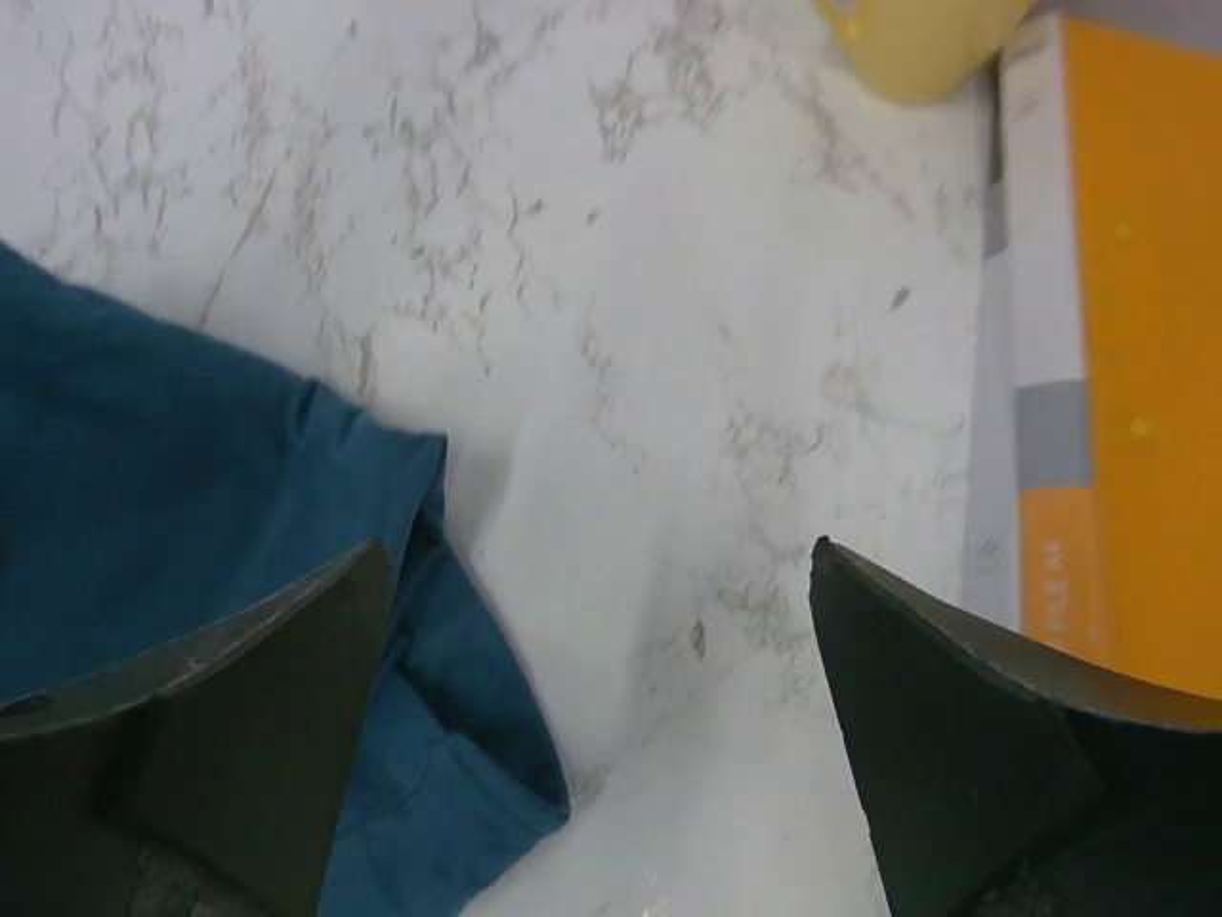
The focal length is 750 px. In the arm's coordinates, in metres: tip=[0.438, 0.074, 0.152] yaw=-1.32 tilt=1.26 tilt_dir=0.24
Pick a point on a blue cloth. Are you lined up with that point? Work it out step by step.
Blue cloth: pixel (180, 476)
Going straight down, the gripper lands at: (593, 660)
Gap right in the image ~ -0.147 m
Gap up in the image ~ 0.059 m
Image right, in the arm's axes = (cos(yaw), sin(yaw)) = (cos(-1.32), sin(-1.32)) = (0.248, -0.969)
Image up, in the arm's axes = (-sin(yaw), cos(yaw)) = (0.969, 0.248)
Move = gap right * image right + gap up * image up = -0.147 * (0.248, -0.969) + 0.059 * (0.969, 0.248) = (0.021, 0.157) m
Goal = tip + move = (0.438, 0.074) + (0.021, 0.157) = (0.459, 0.231) m
Length of the move = sqrt(0.021**2 + 0.157**2) = 0.158 m
Lined up (within 0.02 m)? 0.158 >= 0.02, so no
